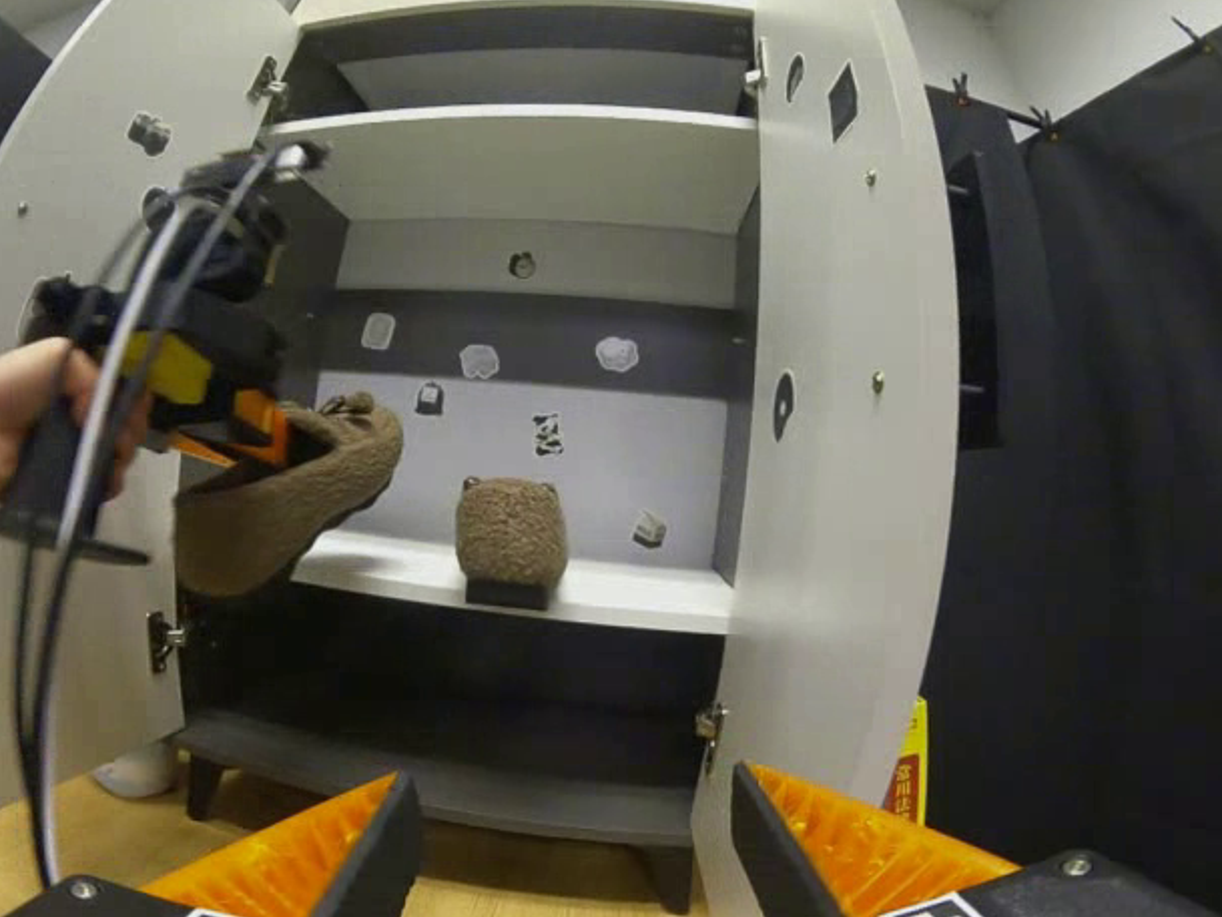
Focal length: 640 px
I'd like to know which is nearer the camera: the dark bottom shelf near (462, 781) or the shelved slipper near (508, 534). Use a full sentence.
From the camera's viewpoint, the closer of the dark bottom shelf near (462, 781) and the shelved slipper near (508, 534) is the shelved slipper.
What would you say the width of the shelved slipper near (508, 534) is? Use a full sentence.
The true width of the shelved slipper near (508, 534) is 7.0 centimeters.
